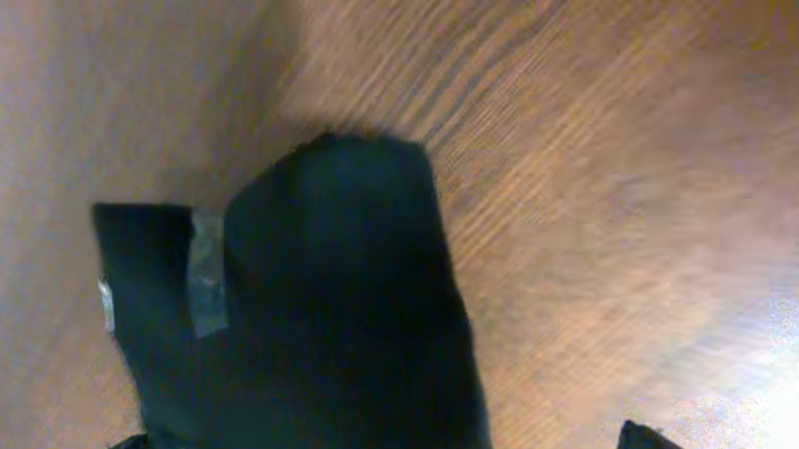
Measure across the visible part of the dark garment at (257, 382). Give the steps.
Real span ≈ 11.5 cm
Edge pixels: (142, 409), (470, 335)
Span in pixels = √((470 - 142)² + (409 - 335)²) = 336 px
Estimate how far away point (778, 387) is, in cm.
14.8
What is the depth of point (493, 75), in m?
0.171
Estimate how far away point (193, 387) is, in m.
0.161
